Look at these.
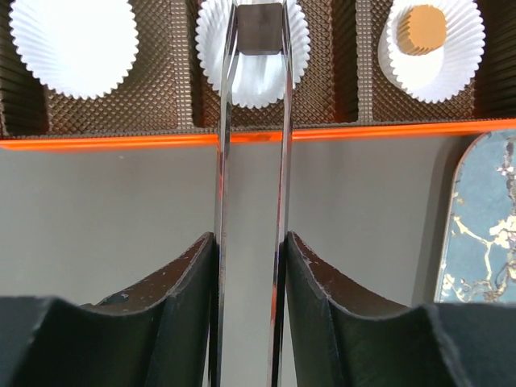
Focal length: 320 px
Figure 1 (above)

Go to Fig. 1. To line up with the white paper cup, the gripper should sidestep right.
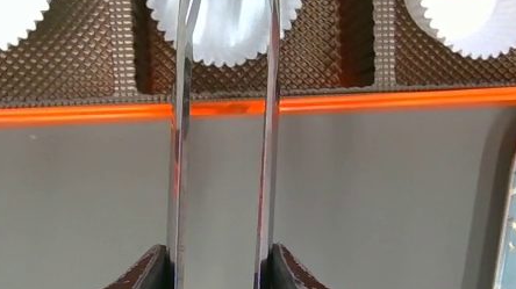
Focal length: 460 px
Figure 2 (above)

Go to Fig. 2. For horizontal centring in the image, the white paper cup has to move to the left.
